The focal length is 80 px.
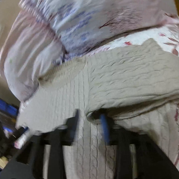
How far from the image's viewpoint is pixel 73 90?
22.8cm

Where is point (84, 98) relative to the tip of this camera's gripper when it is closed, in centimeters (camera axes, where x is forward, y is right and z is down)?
(6.2, -1.3, -1.8)

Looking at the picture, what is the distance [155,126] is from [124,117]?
0.051 m

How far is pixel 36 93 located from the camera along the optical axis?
0.420 meters

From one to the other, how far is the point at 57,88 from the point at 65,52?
139mm

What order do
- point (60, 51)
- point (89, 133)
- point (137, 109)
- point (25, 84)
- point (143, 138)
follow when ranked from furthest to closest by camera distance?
point (25, 84) > point (60, 51) > point (89, 133) > point (137, 109) > point (143, 138)

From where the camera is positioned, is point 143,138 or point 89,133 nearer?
point 143,138

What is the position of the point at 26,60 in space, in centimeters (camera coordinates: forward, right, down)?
(26.7, -25.9, -12.1)

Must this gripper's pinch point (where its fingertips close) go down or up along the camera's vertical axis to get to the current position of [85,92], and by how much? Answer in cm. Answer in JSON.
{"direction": "up", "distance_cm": 2.9}

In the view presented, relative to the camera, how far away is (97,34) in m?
0.223

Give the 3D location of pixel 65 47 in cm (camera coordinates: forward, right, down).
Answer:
(28.9, -9.1, -16.2)

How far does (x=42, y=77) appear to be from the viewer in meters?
0.315

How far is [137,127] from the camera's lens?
98mm

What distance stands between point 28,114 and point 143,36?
2.010 feet

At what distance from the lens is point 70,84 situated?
249 millimetres

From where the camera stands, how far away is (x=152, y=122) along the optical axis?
87mm

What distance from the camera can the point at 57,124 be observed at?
0.651ft

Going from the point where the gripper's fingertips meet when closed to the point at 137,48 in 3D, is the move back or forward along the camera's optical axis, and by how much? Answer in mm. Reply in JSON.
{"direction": "forward", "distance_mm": 22}

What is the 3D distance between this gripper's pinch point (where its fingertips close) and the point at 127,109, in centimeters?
5.6

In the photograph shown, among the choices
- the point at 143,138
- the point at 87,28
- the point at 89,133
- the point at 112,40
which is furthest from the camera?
the point at 112,40

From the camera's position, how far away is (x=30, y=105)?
0.406 m

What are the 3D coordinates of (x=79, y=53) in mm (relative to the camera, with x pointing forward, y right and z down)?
(289, -36, -131)

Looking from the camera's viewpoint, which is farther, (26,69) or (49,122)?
(26,69)

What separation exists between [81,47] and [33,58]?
0.640ft

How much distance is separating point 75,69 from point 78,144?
221mm

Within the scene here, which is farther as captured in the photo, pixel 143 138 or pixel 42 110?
pixel 42 110

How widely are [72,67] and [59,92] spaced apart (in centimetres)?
9.8
